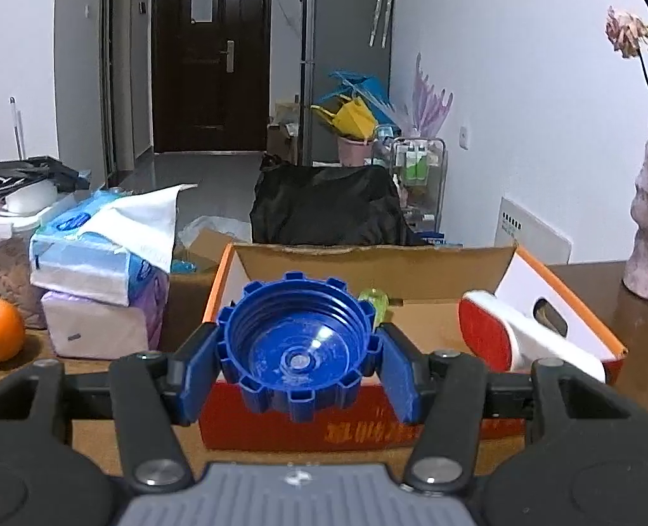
1. What's nearer the camera in this picture, the orange cardboard box at (352, 429) or the blue ribbed jar lid at (298, 346)? Answer in JSON.
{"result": "blue ribbed jar lid"}
2. What's nearer the camera in this picture, the spot at (615, 480) or the spot at (95, 97)? Answer in JSON.
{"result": "spot at (615, 480)"}
3. What's nearer the camera in this picture, the spot at (382, 184) or the spot at (198, 237)? Answer in JSON.
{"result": "spot at (382, 184)"}
4. What's nearer the camera in this picture, the spot at (472, 392) or the spot at (355, 316)? Answer in JSON.
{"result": "spot at (472, 392)"}
5. What's the camera's distance to the spot at (342, 162) (centimeters)? Answer in JSON.
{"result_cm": 280.6}
